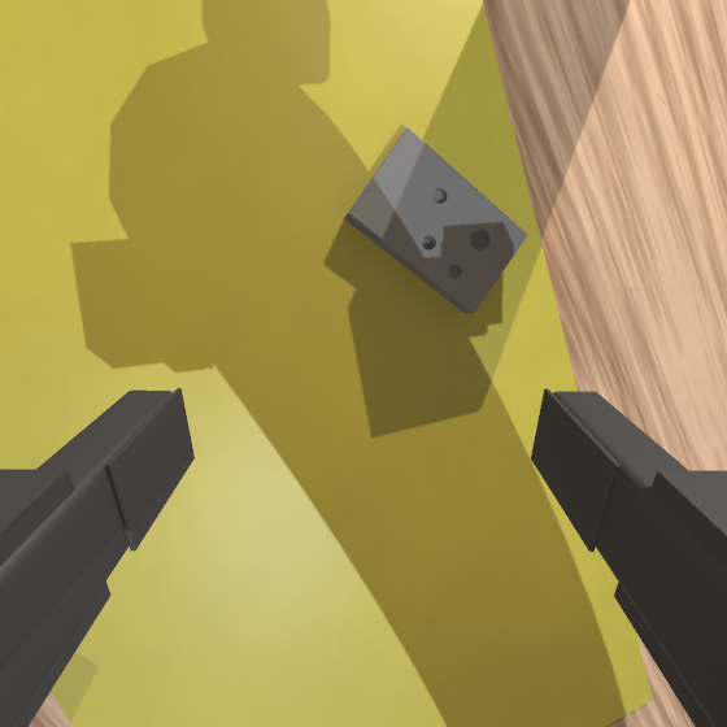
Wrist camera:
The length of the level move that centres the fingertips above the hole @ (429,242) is 6 cm.
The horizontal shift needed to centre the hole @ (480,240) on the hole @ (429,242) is 2 cm.
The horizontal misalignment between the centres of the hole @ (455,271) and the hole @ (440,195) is 3 cm.
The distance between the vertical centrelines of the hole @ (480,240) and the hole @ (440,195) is 2 cm.
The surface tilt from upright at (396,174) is 90 deg.
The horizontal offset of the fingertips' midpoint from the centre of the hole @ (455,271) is 6 cm.
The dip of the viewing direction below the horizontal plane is 76 deg.
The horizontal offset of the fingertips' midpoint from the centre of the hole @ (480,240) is 8 cm.
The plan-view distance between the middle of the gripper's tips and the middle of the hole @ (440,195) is 8 cm.
